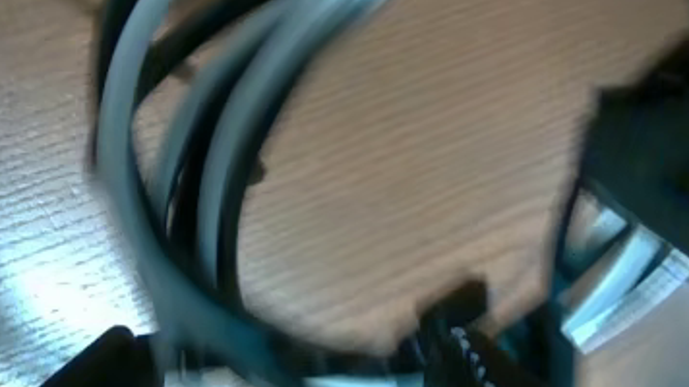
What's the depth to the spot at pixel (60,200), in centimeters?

20.5 centimeters.

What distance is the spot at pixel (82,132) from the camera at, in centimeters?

20.4 centimeters.

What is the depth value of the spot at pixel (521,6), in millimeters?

293 millimeters.

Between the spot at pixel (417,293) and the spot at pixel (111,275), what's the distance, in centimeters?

14.0 centimeters.

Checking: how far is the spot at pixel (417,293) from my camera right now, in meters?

0.297 meters.

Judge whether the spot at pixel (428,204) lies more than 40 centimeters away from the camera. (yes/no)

No.

